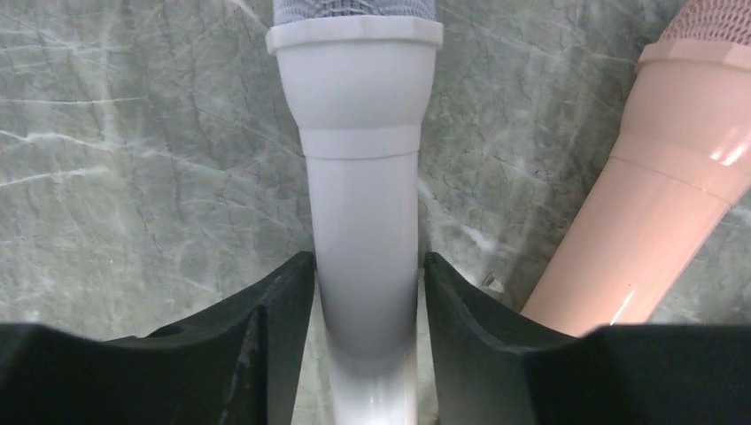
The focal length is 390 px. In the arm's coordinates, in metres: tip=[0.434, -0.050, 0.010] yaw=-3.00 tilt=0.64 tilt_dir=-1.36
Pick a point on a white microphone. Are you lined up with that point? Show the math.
White microphone: at (363, 177)
Spot straight below the gripper: (367, 258)
Offset right in the image ~ 0.002 m
Offset up in the image ~ 0.036 m
Image right, in the arm's axes = (cos(yaw), sin(yaw)) = (cos(-3.00), sin(-3.00)) = (-0.990, -0.141)
Image up, in the arm's axes = (-sin(yaw), cos(yaw)) = (0.141, -0.990)
Move = offset right * image right + offset up * image up = 0.002 * (-0.990, -0.141) + 0.036 * (0.141, -0.990) = (0.003, -0.036) m
New position = tip + move = (0.434, -0.050) + (0.003, -0.036) = (0.437, -0.086) m
Distance to move = sqrt(0.003**2 + (-0.036)**2) = 0.036 m
Lined up (within 0.02 m)? 0.036 >= 0.02, so no
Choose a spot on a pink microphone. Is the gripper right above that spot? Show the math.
Pink microphone: at (655, 204)
Spot straight below the gripper: (367, 258)
Offset right in the image ~ 0.087 m
Offset up in the image ~ 0.029 m
Image right, in the arm's axes = (cos(yaw), sin(yaw)) = (cos(-3.00), sin(-3.00)) = (-0.990, -0.141)
Image up, in the arm's axes = (-sin(yaw), cos(yaw)) = (0.141, -0.990)
Move = offset right * image right + offset up * image up = 0.087 * (-0.990, -0.141) + 0.029 * (0.141, -0.990) = (-0.082, -0.041) m
New position = tip + move = (0.434, -0.050) + (-0.082, -0.041) = (0.352, -0.091) m
Distance to move = sqrt((-0.082)**2 + (-0.041)**2) = 0.092 m
Lined up (within 0.02 m)? 0.092 >= 0.02, so no
